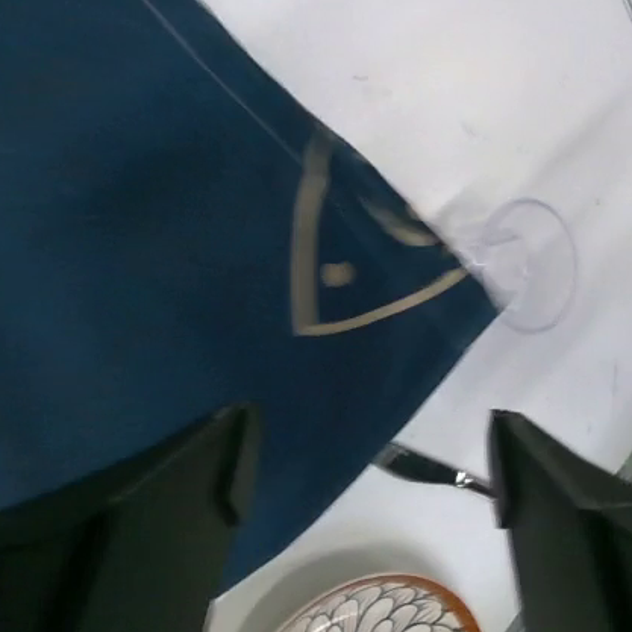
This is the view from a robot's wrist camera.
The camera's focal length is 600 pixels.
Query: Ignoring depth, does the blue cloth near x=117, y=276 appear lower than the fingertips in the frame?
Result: Nope
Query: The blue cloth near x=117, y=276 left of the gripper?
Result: Yep
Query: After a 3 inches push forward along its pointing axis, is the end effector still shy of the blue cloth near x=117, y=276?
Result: Yep
